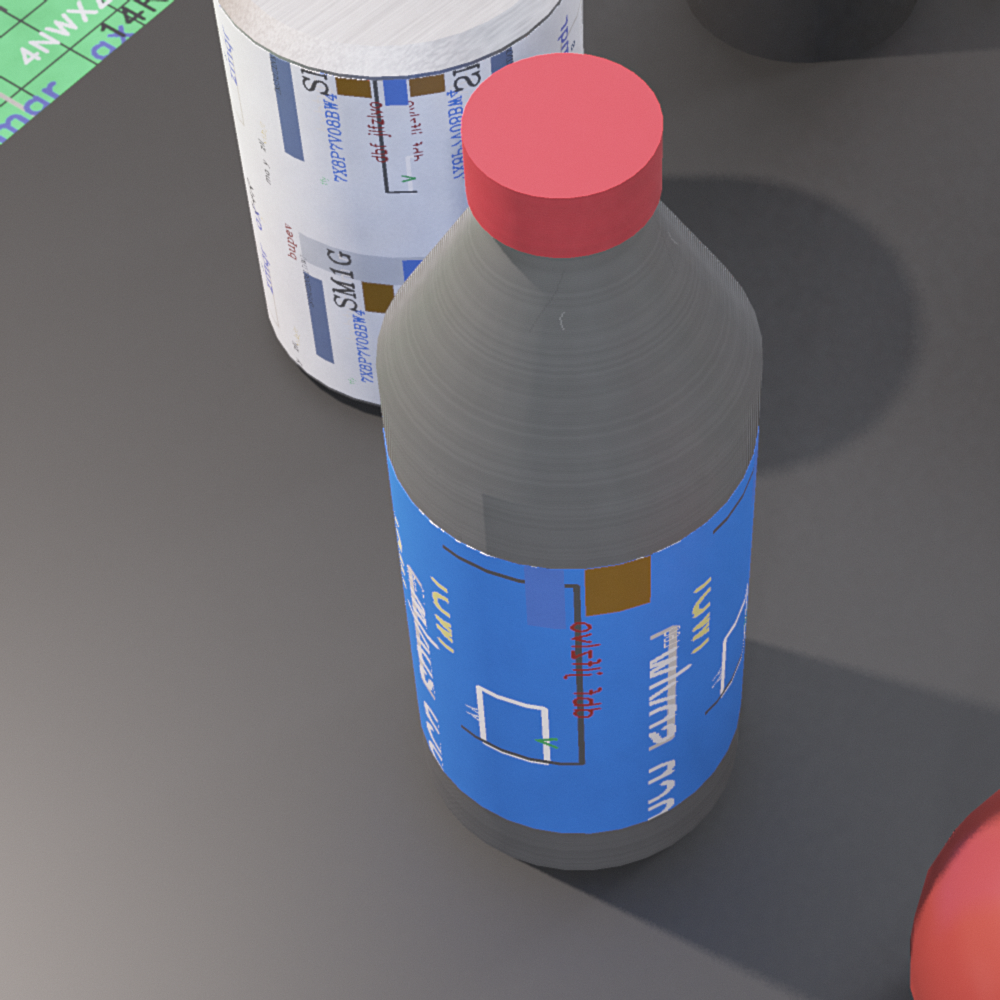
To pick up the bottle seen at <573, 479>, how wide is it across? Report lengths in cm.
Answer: ~6.2 centimetres.
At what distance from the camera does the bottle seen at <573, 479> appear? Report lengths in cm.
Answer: ~40.0 centimetres.
